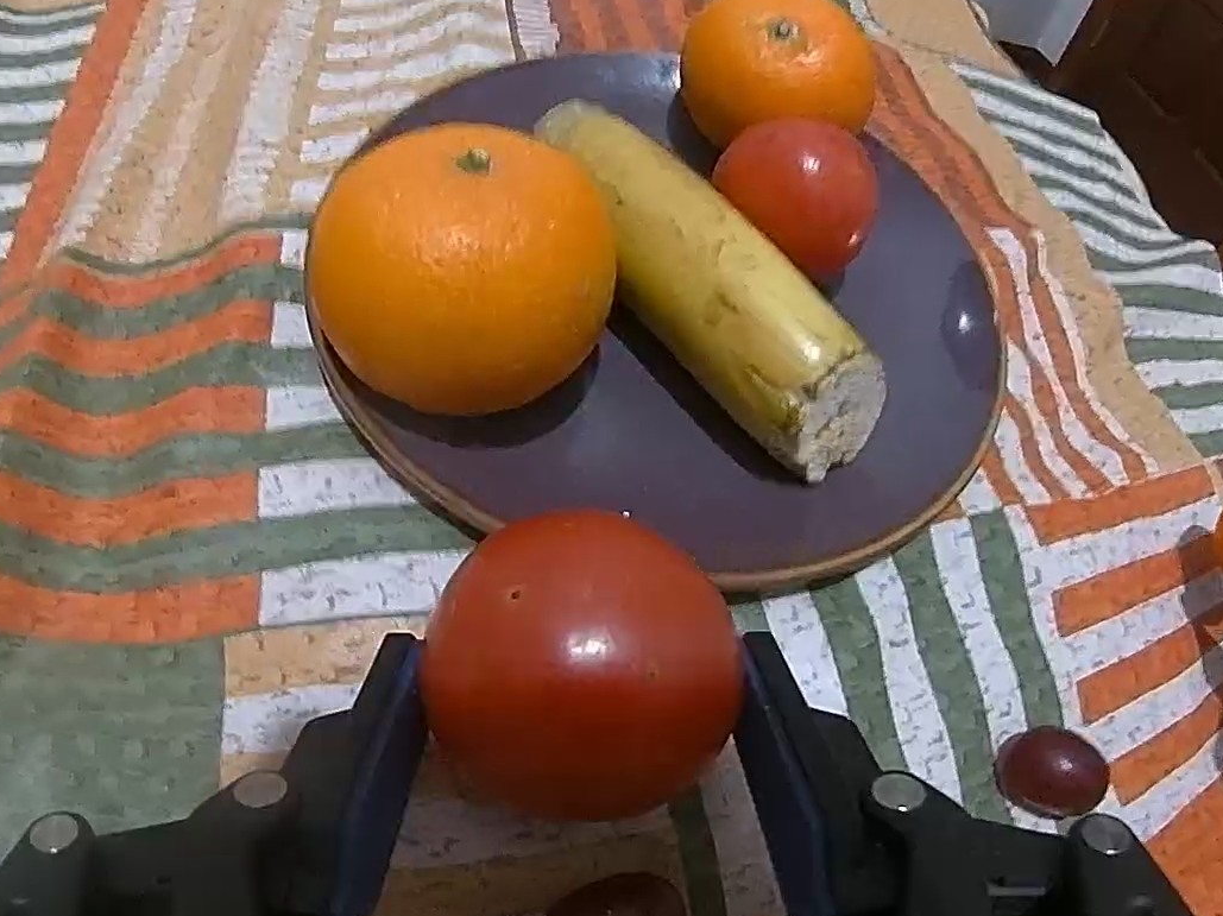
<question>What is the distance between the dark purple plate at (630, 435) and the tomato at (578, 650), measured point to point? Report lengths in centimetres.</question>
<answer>About 8.5 centimetres.</answer>
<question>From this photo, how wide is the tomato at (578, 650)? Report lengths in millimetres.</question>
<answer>About 46 millimetres.</answer>
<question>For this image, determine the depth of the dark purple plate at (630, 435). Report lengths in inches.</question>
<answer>About 6.7 inches.</answer>
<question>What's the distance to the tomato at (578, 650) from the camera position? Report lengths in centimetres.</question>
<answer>About 9.2 centimetres.</answer>
